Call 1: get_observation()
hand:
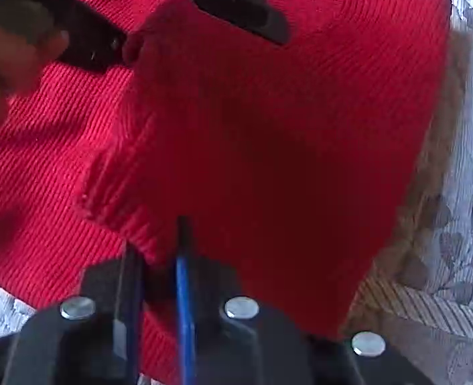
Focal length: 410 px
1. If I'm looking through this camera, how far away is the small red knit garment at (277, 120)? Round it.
Depth: 21 cm.
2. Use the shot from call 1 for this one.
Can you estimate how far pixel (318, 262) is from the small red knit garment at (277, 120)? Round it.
Somewhere around 7 cm.
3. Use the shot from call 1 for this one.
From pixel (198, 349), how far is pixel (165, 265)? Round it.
approx 4 cm
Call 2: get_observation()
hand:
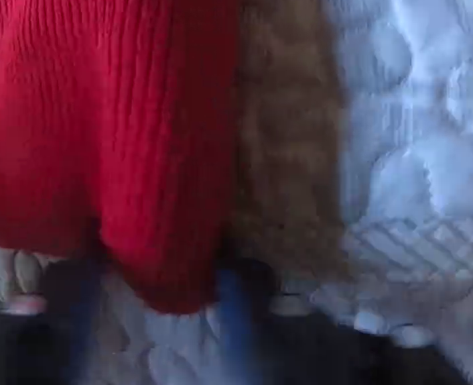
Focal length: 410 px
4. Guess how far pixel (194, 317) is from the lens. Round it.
About 15 cm from the camera.
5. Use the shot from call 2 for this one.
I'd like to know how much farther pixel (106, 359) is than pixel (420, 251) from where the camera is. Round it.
Looks like 4 cm.
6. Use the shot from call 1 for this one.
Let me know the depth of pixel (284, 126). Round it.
It's about 21 cm away.
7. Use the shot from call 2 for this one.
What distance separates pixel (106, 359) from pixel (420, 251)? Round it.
I get 13 cm.
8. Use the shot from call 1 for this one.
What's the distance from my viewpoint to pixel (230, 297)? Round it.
9 cm from the camera.
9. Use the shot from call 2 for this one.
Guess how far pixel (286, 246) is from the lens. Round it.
About 13 cm.
